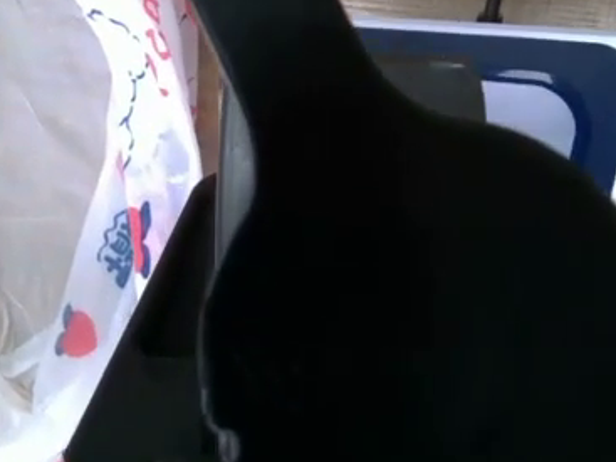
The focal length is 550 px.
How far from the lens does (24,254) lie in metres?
0.29

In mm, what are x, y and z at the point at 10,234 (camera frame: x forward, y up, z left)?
(295, -2, 165)

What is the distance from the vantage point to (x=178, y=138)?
0.685 ft

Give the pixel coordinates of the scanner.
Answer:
(574,86)

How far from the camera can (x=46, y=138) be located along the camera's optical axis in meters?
0.28

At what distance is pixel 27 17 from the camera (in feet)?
0.91

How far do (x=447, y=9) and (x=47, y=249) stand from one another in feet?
0.74

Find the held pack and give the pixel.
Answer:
(407, 304)

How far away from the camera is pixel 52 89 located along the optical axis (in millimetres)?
274

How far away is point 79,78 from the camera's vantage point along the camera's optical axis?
0.875 ft

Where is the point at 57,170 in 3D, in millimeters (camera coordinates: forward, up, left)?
(278, 32, 131)

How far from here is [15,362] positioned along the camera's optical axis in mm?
291

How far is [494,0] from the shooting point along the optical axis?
0.654 feet
